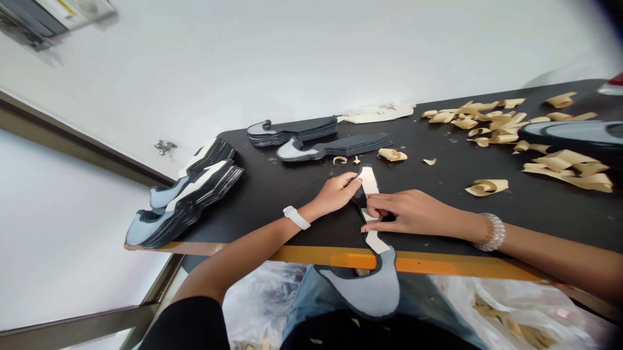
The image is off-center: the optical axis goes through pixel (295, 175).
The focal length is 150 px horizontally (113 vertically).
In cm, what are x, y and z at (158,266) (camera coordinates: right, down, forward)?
(-113.5, 99.9, 128.5)

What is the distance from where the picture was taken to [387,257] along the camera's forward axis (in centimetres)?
22.7

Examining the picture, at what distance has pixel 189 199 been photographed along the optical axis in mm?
357

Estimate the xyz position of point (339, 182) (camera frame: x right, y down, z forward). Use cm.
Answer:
(7.8, 1.7, 27.9)

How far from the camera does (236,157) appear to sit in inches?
21.83

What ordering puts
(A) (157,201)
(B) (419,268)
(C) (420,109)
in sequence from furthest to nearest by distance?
(C) (420,109) > (A) (157,201) > (B) (419,268)

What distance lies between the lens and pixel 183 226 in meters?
0.350

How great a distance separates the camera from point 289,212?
0.253 meters

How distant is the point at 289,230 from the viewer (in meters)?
0.255

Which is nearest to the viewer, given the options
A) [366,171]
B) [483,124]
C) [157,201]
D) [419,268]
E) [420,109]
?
[419,268]

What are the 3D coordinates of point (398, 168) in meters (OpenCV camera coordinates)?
(0.230, -0.020, 0.349)

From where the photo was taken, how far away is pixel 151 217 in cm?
36.3

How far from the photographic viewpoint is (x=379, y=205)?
0.244m

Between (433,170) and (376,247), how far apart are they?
0.806 feet

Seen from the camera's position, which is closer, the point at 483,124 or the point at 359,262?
the point at 359,262

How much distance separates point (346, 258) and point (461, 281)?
752 mm

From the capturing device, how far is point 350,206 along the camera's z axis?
11.68 inches

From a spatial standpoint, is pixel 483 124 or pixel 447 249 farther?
pixel 483 124

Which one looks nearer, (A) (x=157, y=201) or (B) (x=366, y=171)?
(B) (x=366, y=171)

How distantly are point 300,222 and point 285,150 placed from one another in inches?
10.47

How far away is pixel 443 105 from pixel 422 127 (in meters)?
0.157

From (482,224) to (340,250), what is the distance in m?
0.191

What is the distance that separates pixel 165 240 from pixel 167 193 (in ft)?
0.445
